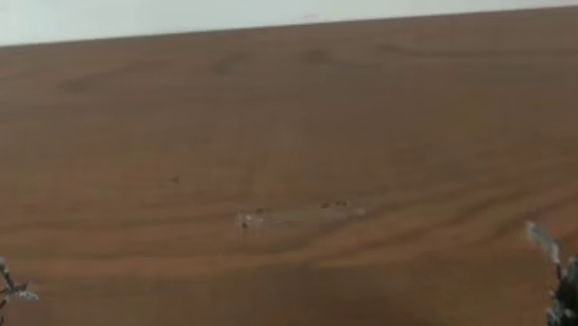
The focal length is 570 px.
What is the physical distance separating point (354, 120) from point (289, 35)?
0.570 ft

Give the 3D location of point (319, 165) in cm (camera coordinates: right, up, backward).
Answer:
(2.1, -0.1, -41.1)

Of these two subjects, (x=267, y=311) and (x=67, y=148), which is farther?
(x=67, y=148)

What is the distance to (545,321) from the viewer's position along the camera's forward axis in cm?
30.2

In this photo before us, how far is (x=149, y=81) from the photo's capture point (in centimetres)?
51.7

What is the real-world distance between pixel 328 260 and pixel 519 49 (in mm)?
338

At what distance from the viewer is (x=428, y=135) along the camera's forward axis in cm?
43.9

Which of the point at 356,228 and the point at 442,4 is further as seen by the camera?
the point at 442,4

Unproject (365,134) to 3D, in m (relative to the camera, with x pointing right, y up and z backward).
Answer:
(0.058, 0.023, -0.442)

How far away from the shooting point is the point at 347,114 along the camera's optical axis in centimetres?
46.3

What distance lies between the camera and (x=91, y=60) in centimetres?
55.3

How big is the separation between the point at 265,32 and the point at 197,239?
1.030 ft

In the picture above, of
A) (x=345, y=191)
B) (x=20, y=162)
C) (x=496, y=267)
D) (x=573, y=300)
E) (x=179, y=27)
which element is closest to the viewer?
(x=573, y=300)

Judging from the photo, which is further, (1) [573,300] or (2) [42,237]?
(2) [42,237]

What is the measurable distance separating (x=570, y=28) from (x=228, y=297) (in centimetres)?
47.7

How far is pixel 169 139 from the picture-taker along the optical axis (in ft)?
1.438

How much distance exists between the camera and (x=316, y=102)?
1.574 feet

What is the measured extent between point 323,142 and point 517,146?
142 millimetres

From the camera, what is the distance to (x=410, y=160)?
41.4 cm

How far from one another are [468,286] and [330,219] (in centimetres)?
9.0

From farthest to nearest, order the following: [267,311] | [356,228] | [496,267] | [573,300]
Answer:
[356,228] → [496,267] → [267,311] → [573,300]

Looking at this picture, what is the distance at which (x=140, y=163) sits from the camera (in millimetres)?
413

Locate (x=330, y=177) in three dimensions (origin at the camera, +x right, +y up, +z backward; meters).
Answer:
(0.028, -0.010, -0.400)
